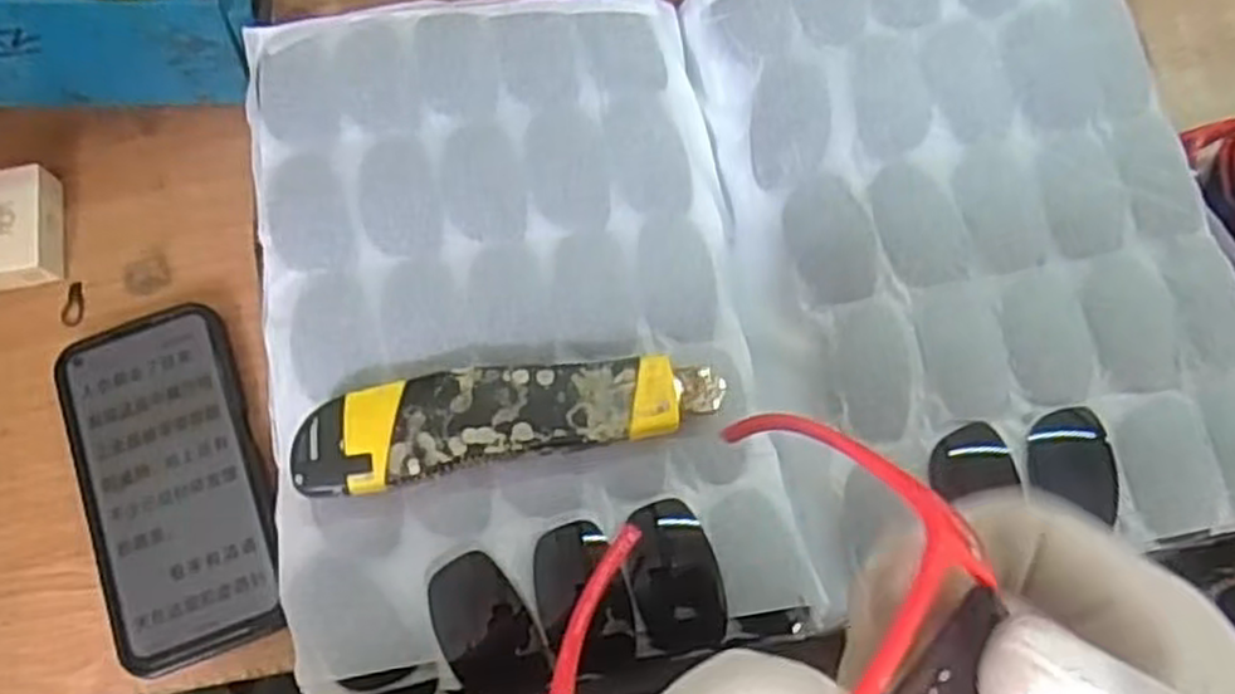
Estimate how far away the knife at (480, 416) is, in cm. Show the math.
Edge pixels: (288, 463), (723, 378)
Actual size parallel to the image plane ≈ 16.8 cm
Apparent size = √((723 - 288)² + (463 - 378)²) = 443 px
Focal length ≈ 950 px
Depth = focal length × actual size / apparent size = 950 × 16.8 / 443 = 36.0 cm
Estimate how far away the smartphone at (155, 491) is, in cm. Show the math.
Edge pixels: (137, 318), (216, 654)
Actual size parallel to the image plane ≈ 16.3 cm
Apparent size = √((216 - 137)² + (654 - 318)²) = 345 px
Depth = focal length × actual size / apparent size = 950 × 16.3 / 345 = 44.9 cm
